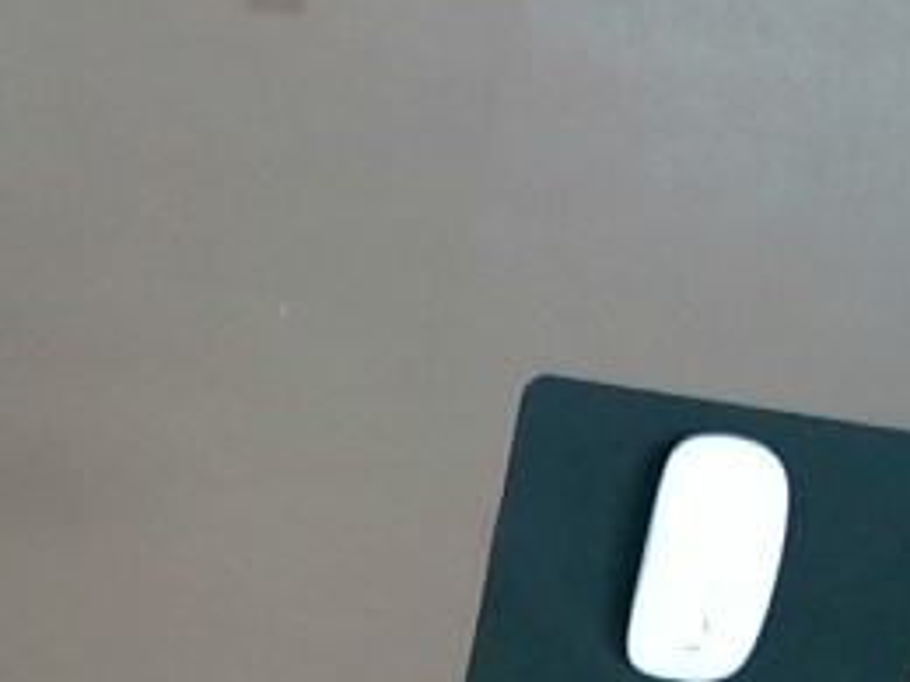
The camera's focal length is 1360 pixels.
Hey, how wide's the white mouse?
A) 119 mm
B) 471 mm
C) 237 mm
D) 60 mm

D

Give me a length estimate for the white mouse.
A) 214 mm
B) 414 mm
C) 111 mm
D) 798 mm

C

